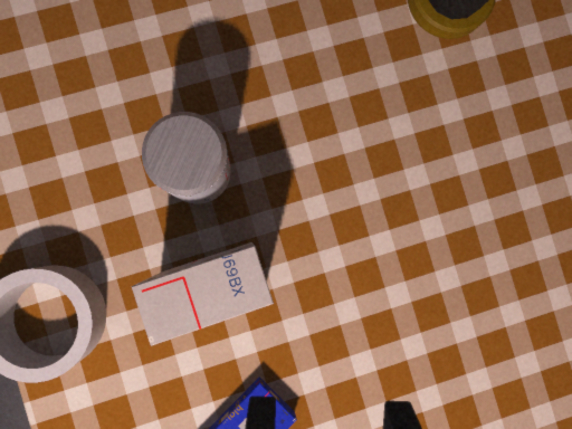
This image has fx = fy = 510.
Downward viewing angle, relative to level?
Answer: Approx. 85°
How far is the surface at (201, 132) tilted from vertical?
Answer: Approx. 90°
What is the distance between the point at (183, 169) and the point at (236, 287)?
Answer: Approx. 4 inches
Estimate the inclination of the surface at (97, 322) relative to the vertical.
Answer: Approx. 0°
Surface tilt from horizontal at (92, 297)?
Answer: Approx. 90°
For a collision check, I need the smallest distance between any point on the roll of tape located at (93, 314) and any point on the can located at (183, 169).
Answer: Approx. 5 inches
